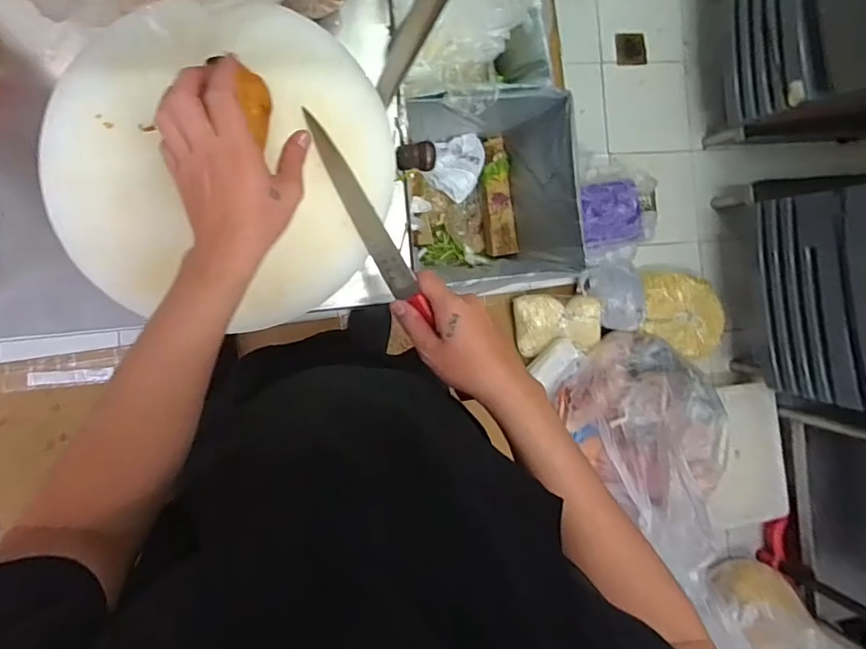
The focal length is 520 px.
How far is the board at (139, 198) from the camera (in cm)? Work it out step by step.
Opposite edges: (38, 163), (396, 163)
Real size ≈ 37.5 cm
Size in the image = 396 - 38 = 358 px
Distance = focal length × real size / size in the image = 520 × 37.5 / 358 = 54.5 cm
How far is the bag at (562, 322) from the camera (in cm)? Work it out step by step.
Opposite edges: (514, 325), (601, 325)
Real size ≈ 25.8 cm
Size in the image = 601 - 514 = 87 px
Distance = focal length × real size / size in the image = 520 × 25.8 / 87 = 154.2 cm
